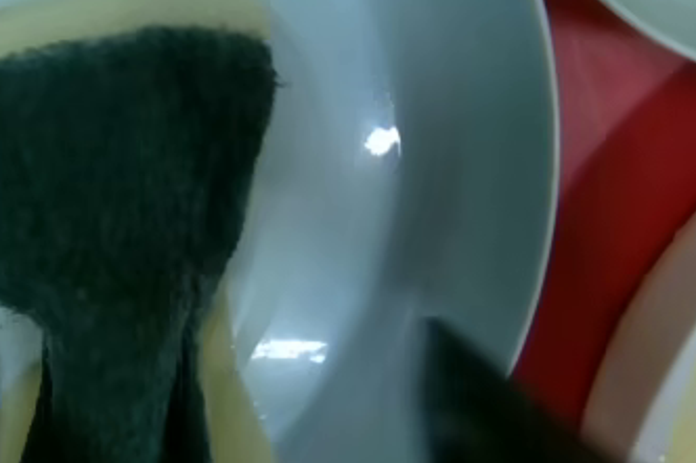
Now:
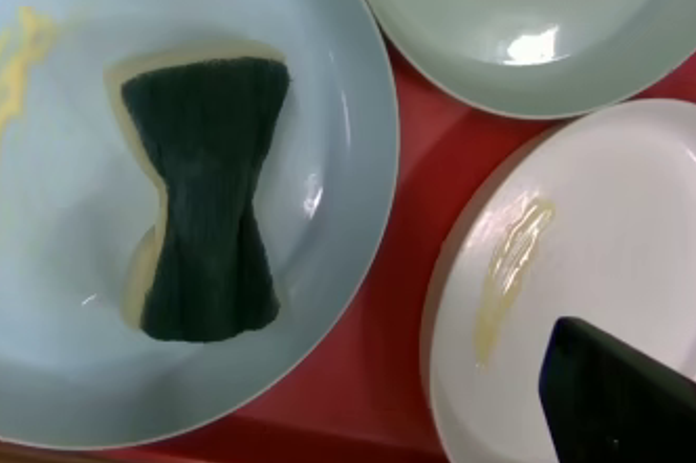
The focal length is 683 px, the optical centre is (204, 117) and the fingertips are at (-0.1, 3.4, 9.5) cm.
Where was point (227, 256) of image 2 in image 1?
out of view
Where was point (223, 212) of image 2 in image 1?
[132, 394]
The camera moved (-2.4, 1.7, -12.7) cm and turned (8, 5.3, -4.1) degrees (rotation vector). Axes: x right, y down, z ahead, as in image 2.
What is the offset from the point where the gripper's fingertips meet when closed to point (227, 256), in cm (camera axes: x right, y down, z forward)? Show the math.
Match in image 1: out of view, so can't triangulate
Depth by eye ≈ 20.4 cm
Right of the camera = (x - centre x) * depth / focal length = (227 - 204) * 20.4 / 683 = 0.7 cm
Down from the camera = (y - centre y) * depth / focal length = (256 - 117) * 20.4 / 683 = 4.2 cm
Offset = (right, down, depth) - fingertips = (0.7, 4.2, 20.4) - (-0.1, 3.4, 9.5) = (0.8, 0.8, 10.9) cm
Is that point where the fingertips would close? no
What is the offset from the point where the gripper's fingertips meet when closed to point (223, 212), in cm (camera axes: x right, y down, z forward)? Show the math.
Match in image 1: (132, 394)
Lens distortion: small
With the camera's turn undone = (132, 394) rotated by (-8, -5.3, 4.1) degrees = (35, 509)
Parallax in y = 509 - 212 = 297 px
Pixels from centre = 509 - 117 = 392 px
Depth = (focal length * move down - pixels from centre * move ahead) / parallax = (683 * 1.7 - 392 * (-12.7)) / 297 = (1161.1 - (-4978.4)) / 297 = 6139.5 / 297 = 20.7 cm
Right of the camera = (x - centre x) * depth / focal length = (223 - 204) * 20.7 / 683 = 0.6 cm
Down from the camera = (y - centre y) * depth / focal length = (212 - 117) * 20.7 / 683 = 2.9 cm
Offset = (right, down, depth) - fingertips = (0.6, 2.9, 20.7) - (-0.1, 3.4, 9.5) = (0.7, -0.5, 11.2) cm
Is that point where the fingertips would close? no
